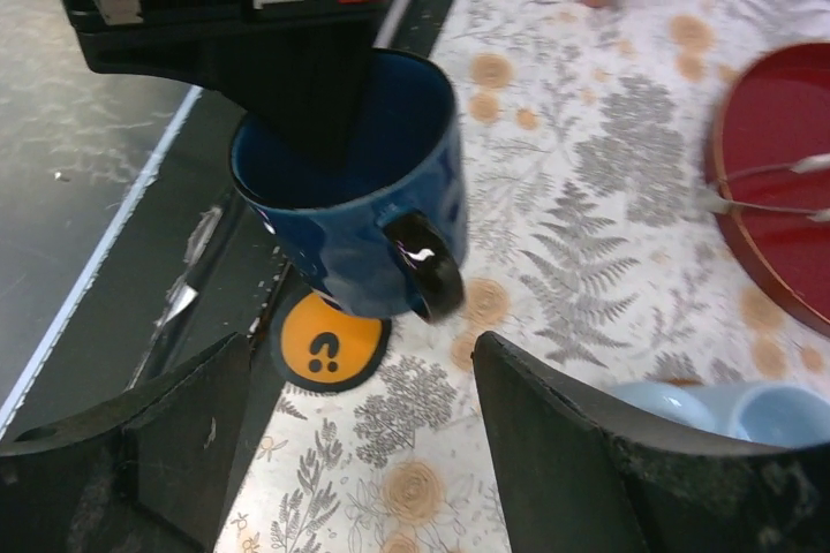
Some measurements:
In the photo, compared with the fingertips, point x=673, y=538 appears lower.
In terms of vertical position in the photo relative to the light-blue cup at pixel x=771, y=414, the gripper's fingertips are further up.
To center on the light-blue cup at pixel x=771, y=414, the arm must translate right.
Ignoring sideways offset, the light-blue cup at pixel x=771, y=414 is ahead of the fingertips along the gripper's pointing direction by 5.4 cm.
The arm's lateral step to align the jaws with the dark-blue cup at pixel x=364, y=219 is 0.1 cm right.
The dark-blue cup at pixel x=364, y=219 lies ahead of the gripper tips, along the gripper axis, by 4.2 cm.
